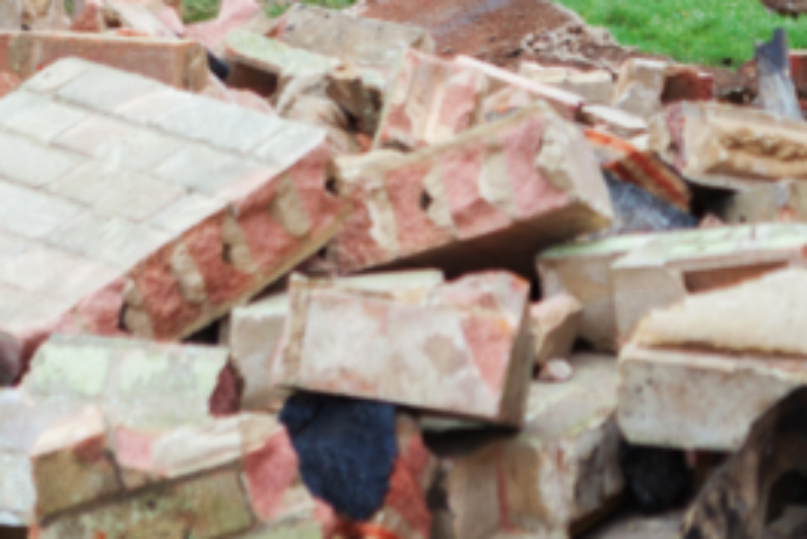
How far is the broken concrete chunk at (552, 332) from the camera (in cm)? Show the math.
Edge pixels: (558, 293), (558, 381)
Real span ~ 15.6 cm
Span in the image = 381 - 293 = 88 px
Focal length ~ 4580 px
Depth = focal length * real span / span in the image = 4580 * 15.6 / 88 = 811.9 cm
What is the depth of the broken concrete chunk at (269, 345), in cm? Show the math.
Edge pixels: (244, 407), (433, 267)
Real span ~ 39.8 cm
Span in the image = sqrt((433 - 244)**2 + (407 - 267)**2) = 235 px
Depth = focal length * real span / span in the image = 4580 * 39.8 / 235 = 775.7 cm
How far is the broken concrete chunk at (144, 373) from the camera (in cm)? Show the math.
Edge pixels: (26, 372), (241, 394)
Real span ~ 35.3 cm
Span in the image = sqrt((241 - 26)**2 + (394 - 372)**2) = 216 px
Depth = focal length * real span / span in the image = 4580 * 35.3 / 216 = 748.5 cm
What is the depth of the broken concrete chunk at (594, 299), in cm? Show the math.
Edge pixels: (541, 295), (667, 233)
Real span ~ 25.5 cm
Span in the image = sqrt((667 - 541)**2 + (295 - 233)**2) = 140 px
Depth = focal length * real span / span in the image = 4580 * 25.5 / 140 = 834.2 cm
